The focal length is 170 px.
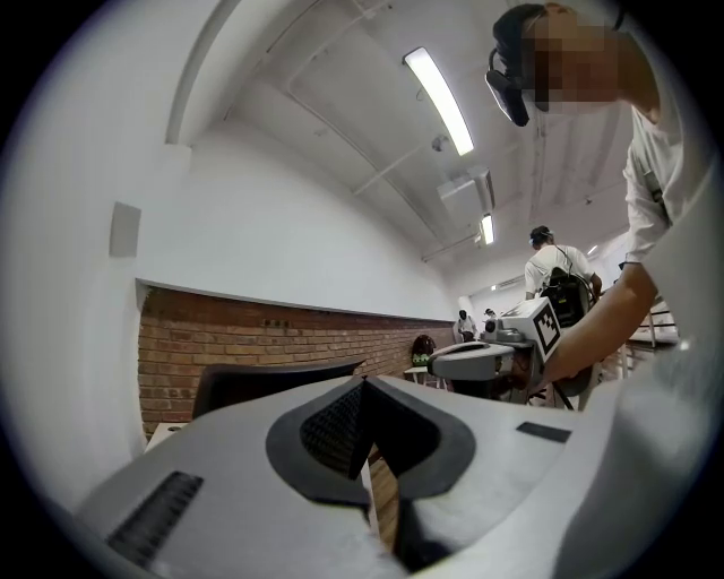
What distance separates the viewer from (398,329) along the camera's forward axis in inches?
91.43

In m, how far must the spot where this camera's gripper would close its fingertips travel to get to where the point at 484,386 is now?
0.150

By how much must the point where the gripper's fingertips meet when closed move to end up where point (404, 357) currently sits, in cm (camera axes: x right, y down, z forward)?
(53.8, 88.0, 210.7)

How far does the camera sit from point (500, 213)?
3.406 metres

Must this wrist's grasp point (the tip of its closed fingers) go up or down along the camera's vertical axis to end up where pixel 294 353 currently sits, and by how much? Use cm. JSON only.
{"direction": "down", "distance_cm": 40.0}

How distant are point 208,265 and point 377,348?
5.576 ft

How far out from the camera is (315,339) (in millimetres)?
1296

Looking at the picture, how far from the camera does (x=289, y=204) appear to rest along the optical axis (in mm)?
1349

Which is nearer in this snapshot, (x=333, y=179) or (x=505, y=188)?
(x=333, y=179)

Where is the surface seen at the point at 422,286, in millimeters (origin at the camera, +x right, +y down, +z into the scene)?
(1146, -69, 3271)

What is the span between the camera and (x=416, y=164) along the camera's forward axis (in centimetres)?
217.1

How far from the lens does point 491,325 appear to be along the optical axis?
8.75 inches

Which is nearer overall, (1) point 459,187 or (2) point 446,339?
(1) point 459,187

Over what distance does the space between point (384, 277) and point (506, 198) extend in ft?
11.995

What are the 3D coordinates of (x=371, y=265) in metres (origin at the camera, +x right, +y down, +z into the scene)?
(0.086, -0.308, 2.077)

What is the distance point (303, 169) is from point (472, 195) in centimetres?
229.2

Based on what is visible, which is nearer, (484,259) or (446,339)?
(446,339)

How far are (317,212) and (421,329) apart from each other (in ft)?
8.138

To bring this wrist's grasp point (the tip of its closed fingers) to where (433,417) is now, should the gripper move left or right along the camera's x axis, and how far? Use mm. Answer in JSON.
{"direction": "right", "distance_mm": 17}

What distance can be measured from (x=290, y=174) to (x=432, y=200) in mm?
2532

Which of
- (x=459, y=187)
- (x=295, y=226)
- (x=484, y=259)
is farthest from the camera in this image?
(x=484, y=259)

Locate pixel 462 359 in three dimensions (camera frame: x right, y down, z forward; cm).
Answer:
(11.0, 7.8, 17.0)

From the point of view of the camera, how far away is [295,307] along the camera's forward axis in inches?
45.59

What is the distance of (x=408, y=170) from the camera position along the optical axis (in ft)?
7.401

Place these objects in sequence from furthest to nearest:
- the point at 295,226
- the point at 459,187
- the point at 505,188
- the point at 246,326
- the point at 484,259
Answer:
1. the point at 484,259
2. the point at 505,188
3. the point at 459,187
4. the point at 295,226
5. the point at 246,326

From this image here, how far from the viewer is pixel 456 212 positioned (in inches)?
93.70

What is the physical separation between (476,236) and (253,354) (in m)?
4.107
